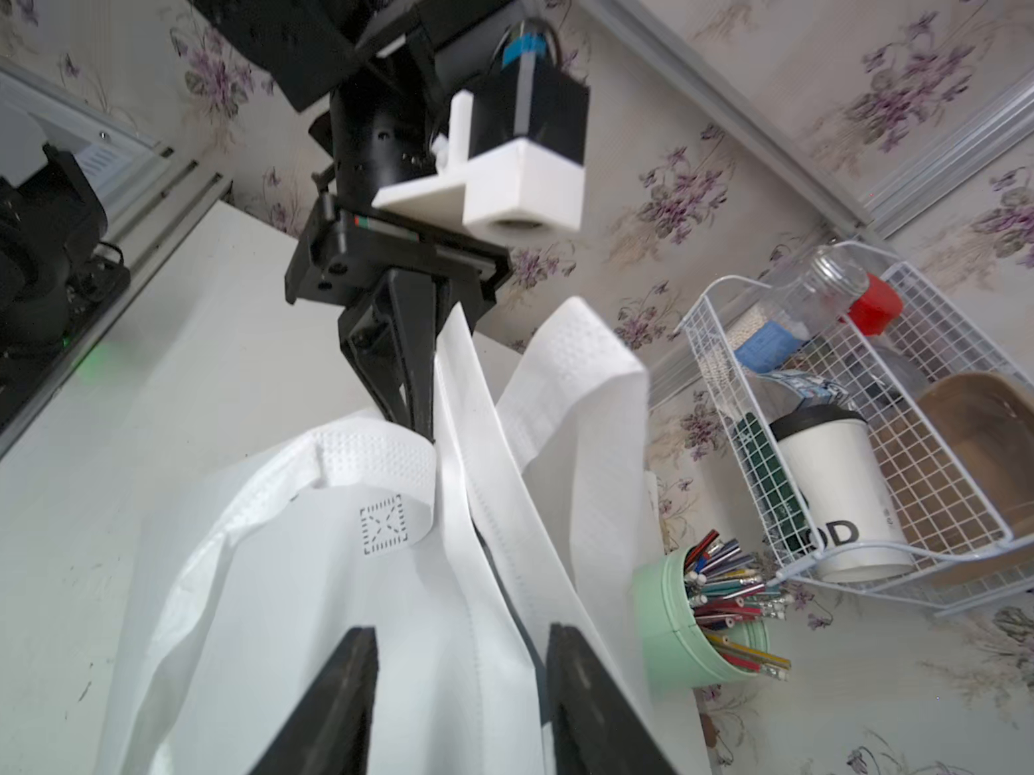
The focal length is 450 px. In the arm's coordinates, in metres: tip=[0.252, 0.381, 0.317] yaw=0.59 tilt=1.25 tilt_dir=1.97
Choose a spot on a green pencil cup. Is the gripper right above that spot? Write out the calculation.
Green pencil cup: at (684, 661)
Going straight down, the gripper lands at: (225, 768)
Gap right in the picture ~ 0.322 m
Gap up in the picture ~ 0.075 m
Picture right, in the arm's axes = (cos(yaw), sin(yaw)) = (cos(0.59), sin(0.59)) = (0.831, 0.556)
Picture up, in the arm's axes = (-sin(yaw), cos(yaw)) = (-0.556, 0.831)
Move = gap right * picture right + gap up * picture up = 0.322 * (0.831, 0.556) + 0.075 * (-0.556, 0.831) = (0.226, 0.241) m
Goal = tip + move = (0.252, 0.381) + (0.226, 0.241) = (0.478, 0.622) m
Distance to move = sqrt(0.226**2 + 0.241**2) = 0.330 m
Lined up (within 0.02 m)? 0.330 >= 0.02, so no
